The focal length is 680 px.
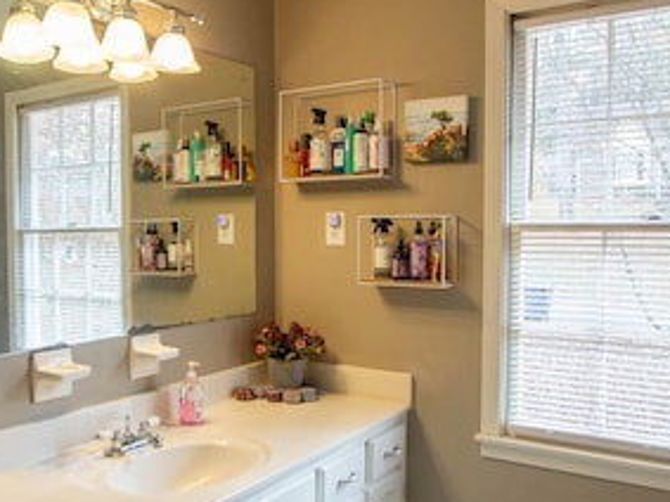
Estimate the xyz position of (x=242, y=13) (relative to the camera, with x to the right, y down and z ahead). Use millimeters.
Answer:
(-353, -878, 2504)

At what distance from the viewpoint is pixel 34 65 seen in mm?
1728

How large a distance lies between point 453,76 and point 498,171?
359mm

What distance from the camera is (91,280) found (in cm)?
190

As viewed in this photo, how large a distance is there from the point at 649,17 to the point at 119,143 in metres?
1.60

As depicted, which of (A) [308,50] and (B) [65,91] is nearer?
(B) [65,91]

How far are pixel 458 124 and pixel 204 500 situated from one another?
4.85 feet

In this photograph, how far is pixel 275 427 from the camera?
2.11 meters

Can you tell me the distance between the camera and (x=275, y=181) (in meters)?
2.70

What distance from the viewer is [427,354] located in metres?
2.46

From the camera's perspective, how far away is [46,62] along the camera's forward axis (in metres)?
1.76

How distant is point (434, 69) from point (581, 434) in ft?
4.19

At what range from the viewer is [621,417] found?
223 centimetres

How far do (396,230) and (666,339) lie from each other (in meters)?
0.87

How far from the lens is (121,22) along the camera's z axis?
182cm

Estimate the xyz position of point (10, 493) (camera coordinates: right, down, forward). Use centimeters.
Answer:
(-75, 56, 146)

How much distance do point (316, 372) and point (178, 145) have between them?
1.02 meters

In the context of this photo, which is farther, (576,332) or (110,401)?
(576,332)

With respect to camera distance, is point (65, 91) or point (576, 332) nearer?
point (65, 91)

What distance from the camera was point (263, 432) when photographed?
205cm

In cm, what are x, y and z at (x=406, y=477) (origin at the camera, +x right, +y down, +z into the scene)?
(24, 81, 250)
